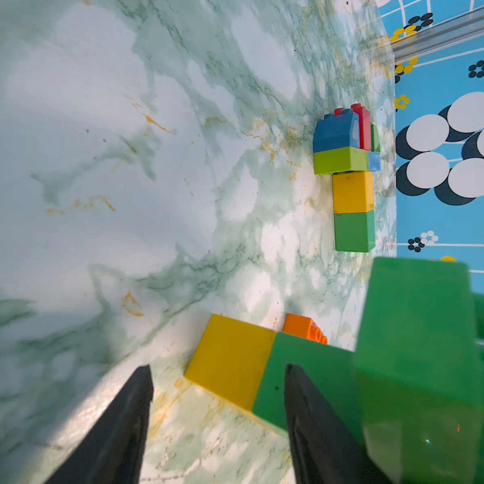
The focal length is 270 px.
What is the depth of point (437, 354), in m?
0.052
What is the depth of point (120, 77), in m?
0.105
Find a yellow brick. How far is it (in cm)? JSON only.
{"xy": [231, 357], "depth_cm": 12.4}
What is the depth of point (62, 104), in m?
0.090
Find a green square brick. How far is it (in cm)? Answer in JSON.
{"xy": [355, 226], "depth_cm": 27.7}
